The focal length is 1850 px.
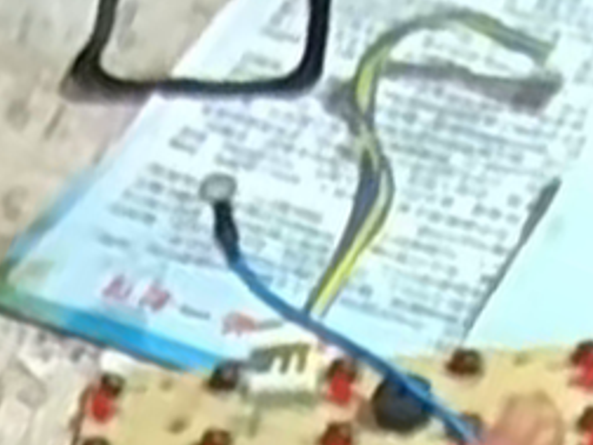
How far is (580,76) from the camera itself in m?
0.54

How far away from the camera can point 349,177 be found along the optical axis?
522 mm

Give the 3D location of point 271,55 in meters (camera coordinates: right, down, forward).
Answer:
(-0.008, -0.051, 0.561)

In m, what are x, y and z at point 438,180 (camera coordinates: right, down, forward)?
(0.039, -0.012, 0.514)

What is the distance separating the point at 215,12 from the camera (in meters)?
0.59

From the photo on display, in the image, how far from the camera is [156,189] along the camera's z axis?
1.699 feet

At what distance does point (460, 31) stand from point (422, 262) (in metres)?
0.10

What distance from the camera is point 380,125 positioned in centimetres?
52.9

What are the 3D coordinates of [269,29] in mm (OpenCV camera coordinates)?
(-8, -60, 571)

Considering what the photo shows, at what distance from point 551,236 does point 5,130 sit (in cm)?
17.0

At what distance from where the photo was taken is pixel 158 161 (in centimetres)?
52.8

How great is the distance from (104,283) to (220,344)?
41 mm

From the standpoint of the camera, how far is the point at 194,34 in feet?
1.90

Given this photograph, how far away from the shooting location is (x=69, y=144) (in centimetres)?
54.3

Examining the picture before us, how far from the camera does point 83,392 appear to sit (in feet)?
1.50

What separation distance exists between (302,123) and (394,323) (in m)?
0.09
